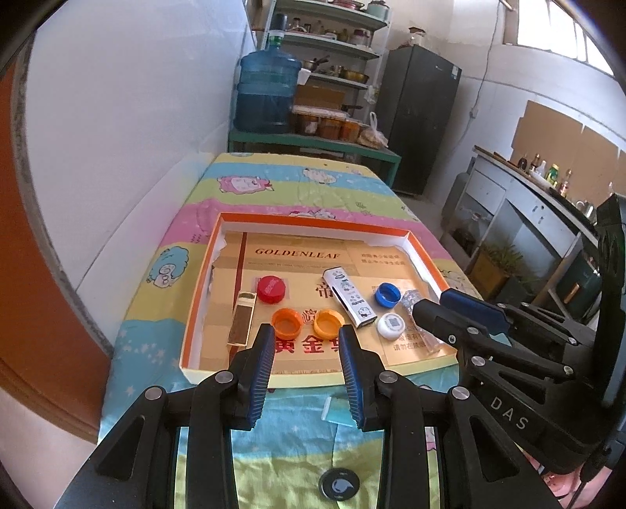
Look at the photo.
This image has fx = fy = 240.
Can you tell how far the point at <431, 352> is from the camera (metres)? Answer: About 0.236 m
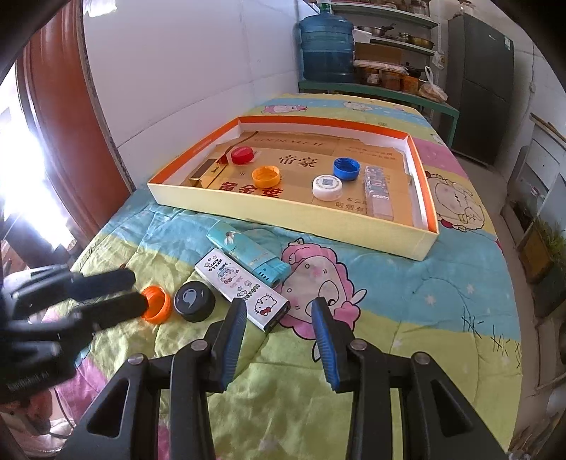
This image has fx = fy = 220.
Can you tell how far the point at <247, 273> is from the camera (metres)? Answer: About 0.153 m
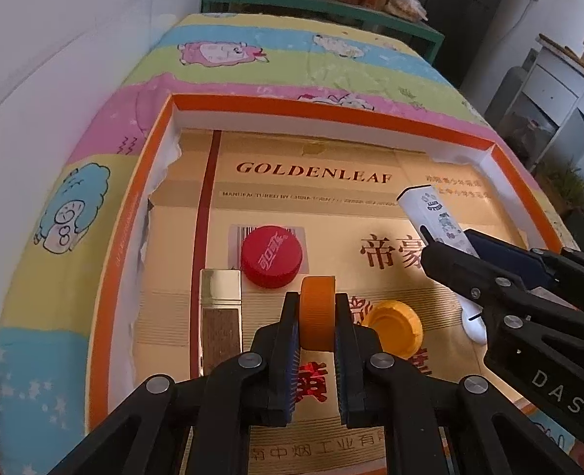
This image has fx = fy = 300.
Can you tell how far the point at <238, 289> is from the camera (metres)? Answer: About 0.125 m
